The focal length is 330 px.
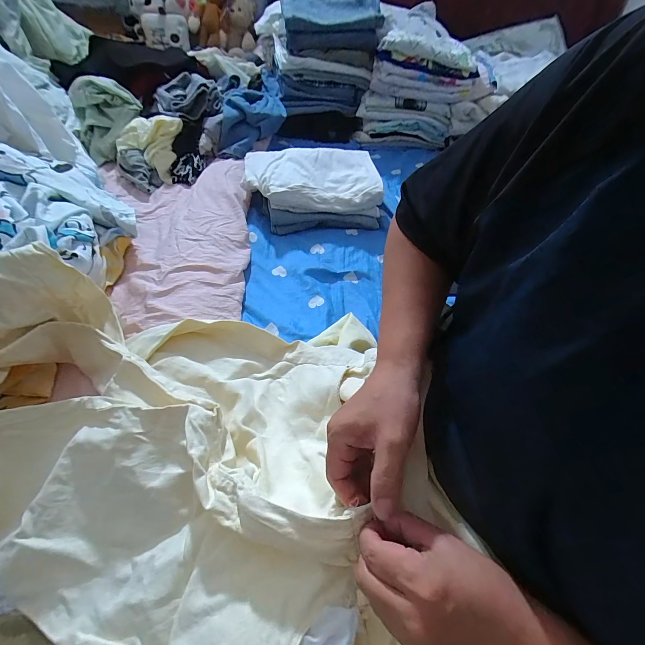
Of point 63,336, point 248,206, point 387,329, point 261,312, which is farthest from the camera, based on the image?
point 248,206

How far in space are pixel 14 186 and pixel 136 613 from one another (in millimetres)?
663

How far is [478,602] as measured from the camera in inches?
8.00

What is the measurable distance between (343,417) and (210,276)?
0.408m

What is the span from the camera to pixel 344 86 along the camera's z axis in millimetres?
972

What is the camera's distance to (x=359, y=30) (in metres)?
0.882

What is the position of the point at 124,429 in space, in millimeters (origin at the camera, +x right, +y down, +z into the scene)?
(-222, 120, 375)

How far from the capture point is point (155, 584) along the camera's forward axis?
1.061ft

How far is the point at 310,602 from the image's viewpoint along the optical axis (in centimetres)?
26.6

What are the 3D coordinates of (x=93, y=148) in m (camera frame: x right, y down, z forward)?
(-0.576, -0.438, 0.840)

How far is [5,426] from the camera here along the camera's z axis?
397mm

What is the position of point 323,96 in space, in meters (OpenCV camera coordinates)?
(0.003, -0.661, 0.980)

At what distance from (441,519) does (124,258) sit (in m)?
0.687

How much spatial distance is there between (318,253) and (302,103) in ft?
1.881

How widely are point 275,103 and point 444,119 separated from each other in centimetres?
49.8

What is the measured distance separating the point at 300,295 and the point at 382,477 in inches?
16.99

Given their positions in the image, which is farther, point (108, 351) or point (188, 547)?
point (108, 351)

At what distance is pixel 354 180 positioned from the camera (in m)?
0.765

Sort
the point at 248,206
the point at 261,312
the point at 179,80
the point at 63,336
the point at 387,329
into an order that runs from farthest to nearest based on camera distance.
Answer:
the point at 179,80 > the point at 248,206 > the point at 261,312 > the point at 63,336 > the point at 387,329

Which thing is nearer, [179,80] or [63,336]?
[63,336]

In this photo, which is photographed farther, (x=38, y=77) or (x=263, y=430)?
(x=38, y=77)

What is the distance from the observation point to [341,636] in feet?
0.813

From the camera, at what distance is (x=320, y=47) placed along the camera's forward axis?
2.879ft
